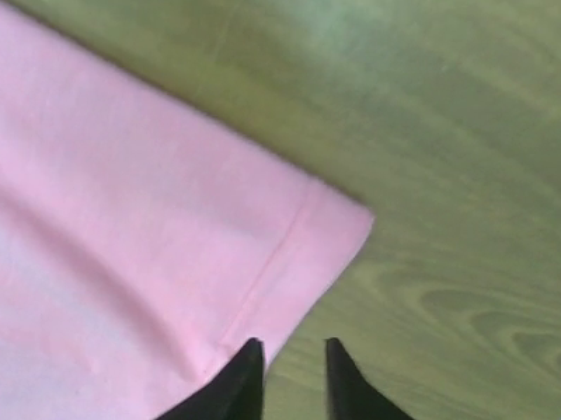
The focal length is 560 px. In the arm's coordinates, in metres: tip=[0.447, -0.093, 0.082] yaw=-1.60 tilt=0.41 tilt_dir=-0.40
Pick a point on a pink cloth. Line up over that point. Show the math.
Pink cloth: at (77, 242)
Going straight down, the gripper lands at: (273, 256)
Error right in the image ≈ -0.065 m
Error up in the image ≈ 0.010 m
Image right, in the arm's axes = (cos(yaw), sin(yaw)) = (cos(-1.60), sin(-1.60)) = (-0.029, -1.000)
Image up, in the arm's axes = (-sin(yaw), cos(yaw)) = (1.000, -0.029)
Move = error right × image right + error up × image up = -0.065 × (-0.029, -1.000) + 0.010 × (1.000, -0.029) = (0.012, 0.065) m
Target = tip + move = (0.447, -0.093) + (0.012, 0.065) = (0.459, -0.028) m
Length of the move = √(0.012² + 0.065²) = 0.066 m
Lined up already (within 0.02 m)? 0.066 ≥ 0.02, so no
